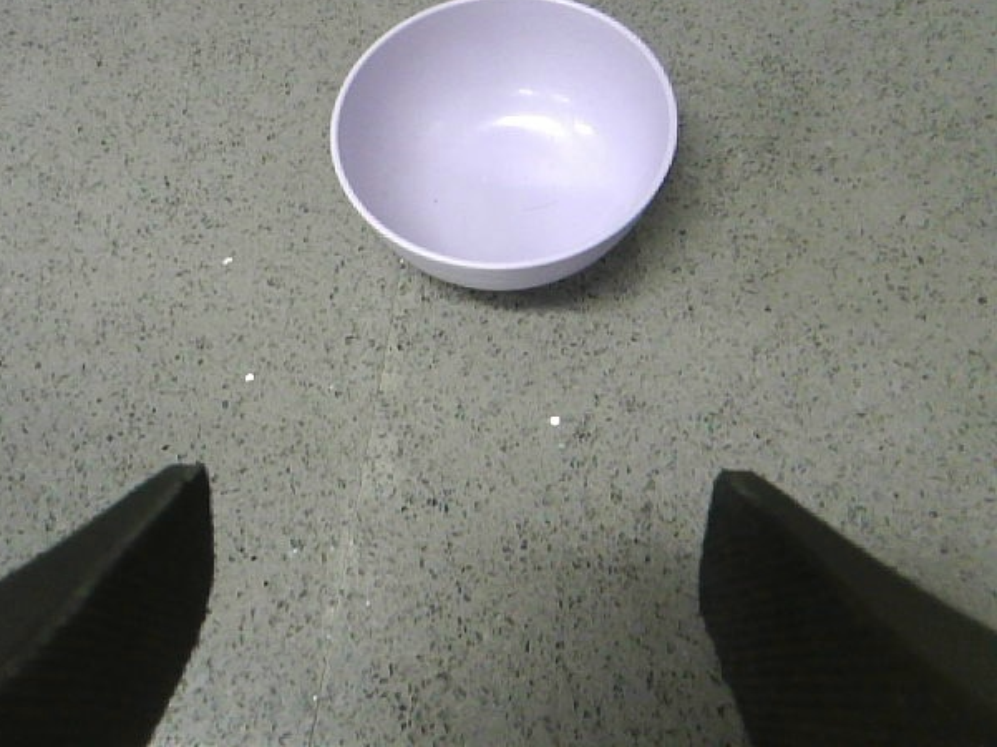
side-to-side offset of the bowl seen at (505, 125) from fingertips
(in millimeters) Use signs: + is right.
22
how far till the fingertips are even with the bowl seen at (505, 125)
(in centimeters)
27.3
